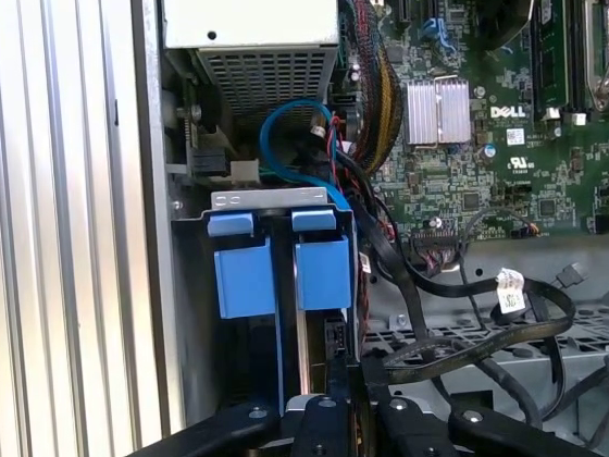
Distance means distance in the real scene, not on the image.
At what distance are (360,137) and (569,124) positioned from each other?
176 millimetres

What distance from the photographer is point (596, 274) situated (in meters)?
0.319

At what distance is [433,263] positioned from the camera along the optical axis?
0.977 feet

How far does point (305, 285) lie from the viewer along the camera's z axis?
16.6 centimetres

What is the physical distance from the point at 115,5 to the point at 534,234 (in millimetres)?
344

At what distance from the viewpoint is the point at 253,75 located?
0.605 ft

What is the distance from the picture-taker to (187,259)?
0.568 feet

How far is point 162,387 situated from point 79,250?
0.203 metres

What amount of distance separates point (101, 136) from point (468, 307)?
293 mm

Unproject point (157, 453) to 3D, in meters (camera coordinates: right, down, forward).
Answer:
(-0.032, 0.048, 0.091)

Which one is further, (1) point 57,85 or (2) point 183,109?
(1) point 57,85

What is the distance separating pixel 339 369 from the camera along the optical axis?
5.87 inches

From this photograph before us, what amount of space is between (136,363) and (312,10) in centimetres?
27.7

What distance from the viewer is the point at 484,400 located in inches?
8.95

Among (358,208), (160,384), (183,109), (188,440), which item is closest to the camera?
(188,440)

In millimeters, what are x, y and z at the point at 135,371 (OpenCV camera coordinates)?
(-127, 108, 323)

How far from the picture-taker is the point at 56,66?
31.6 centimetres

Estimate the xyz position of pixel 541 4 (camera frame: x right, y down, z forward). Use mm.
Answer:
(164, -155, 294)

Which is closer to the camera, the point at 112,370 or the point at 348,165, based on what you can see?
the point at 348,165

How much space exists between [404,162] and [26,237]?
10.93 inches

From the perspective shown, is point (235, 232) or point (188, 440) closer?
point (188, 440)

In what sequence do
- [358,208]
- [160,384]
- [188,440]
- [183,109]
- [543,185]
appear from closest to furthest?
[188,440] → [160,384] → [183,109] → [358,208] → [543,185]

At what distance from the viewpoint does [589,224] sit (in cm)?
31.1
